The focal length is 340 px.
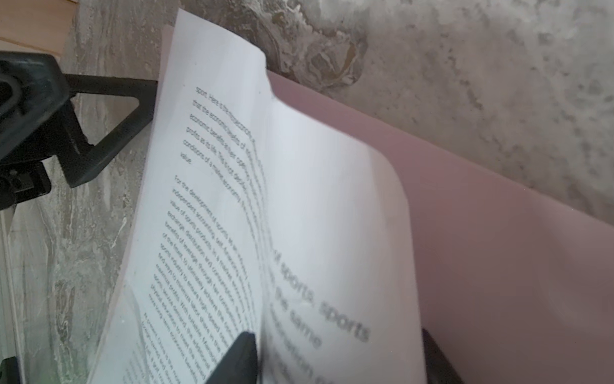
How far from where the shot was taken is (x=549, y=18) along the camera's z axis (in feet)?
0.255

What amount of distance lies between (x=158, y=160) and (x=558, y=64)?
0.586 ft

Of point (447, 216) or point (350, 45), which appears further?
point (350, 45)

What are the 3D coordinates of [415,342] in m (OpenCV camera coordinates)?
(0.026, 0.033, 0.081)

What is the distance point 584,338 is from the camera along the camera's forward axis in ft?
0.242

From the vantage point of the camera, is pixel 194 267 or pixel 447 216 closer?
pixel 447 216

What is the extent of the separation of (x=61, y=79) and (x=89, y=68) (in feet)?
0.672

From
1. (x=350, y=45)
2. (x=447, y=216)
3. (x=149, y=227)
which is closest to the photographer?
(x=447, y=216)

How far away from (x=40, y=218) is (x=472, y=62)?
1.376 ft

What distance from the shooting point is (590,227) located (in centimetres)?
7.3

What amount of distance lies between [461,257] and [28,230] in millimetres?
450

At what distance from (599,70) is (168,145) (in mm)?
178

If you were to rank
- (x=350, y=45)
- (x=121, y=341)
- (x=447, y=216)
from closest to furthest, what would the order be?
(x=447, y=216)
(x=350, y=45)
(x=121, y=341)

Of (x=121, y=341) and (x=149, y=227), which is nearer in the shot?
(x=149, y=227)

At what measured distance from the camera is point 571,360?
0.247 feet

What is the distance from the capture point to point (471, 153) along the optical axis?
9.1cm

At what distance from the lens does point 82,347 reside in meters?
0.270

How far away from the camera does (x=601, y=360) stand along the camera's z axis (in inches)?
2.83

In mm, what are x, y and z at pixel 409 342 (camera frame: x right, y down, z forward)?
(24, 33, 81)

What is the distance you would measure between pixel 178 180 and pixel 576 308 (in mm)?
161

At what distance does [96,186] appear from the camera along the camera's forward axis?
0.887 ft

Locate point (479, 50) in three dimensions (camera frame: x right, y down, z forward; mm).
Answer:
(49, -37, 89)

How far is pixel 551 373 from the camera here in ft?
0.256
